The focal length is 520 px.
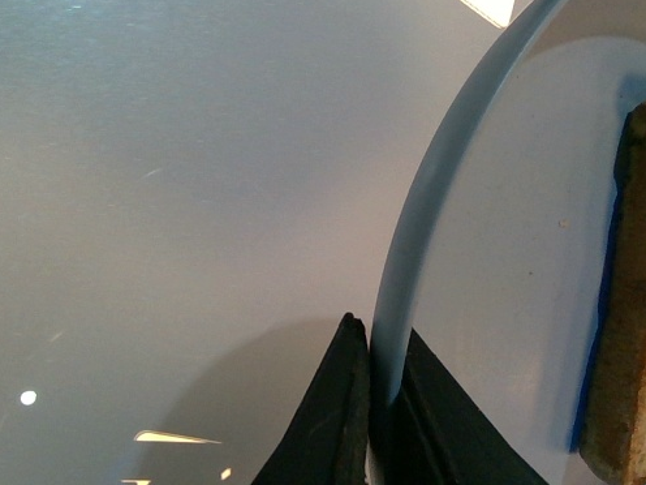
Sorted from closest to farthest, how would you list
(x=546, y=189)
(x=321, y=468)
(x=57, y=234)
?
(x=321, y=468) → (x=546, y=189) → (x=57, y=234)

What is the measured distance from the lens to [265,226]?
1.041 ft

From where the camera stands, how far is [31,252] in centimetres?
25.4

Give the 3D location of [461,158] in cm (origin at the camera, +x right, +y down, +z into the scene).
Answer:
(2.1, -1.3, 7.9)

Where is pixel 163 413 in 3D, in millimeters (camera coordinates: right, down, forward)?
(-86, 92, 284)

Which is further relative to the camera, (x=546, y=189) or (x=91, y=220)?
(x=91, y=220)

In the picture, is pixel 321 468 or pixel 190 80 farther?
pixel 190 80

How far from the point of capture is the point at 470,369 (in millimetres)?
127

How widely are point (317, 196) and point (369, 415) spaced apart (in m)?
0.26

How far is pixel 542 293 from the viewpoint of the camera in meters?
0.14

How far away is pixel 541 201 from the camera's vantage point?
0.13 meters

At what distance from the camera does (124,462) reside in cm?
27.3

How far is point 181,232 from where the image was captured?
0.956ft

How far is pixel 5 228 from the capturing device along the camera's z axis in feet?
0.81

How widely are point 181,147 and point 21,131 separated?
0.260 ft

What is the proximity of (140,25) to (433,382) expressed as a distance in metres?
0.27

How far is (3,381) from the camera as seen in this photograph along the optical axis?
0.25m

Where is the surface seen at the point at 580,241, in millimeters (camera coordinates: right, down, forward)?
(70, 0, 142)

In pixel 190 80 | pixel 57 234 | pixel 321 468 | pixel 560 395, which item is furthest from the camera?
pixel 190 80

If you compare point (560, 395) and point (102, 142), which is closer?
point (560, 395)

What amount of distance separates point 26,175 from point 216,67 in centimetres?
12.0

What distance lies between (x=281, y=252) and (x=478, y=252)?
8.35 inches

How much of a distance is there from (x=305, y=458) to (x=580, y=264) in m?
0.11
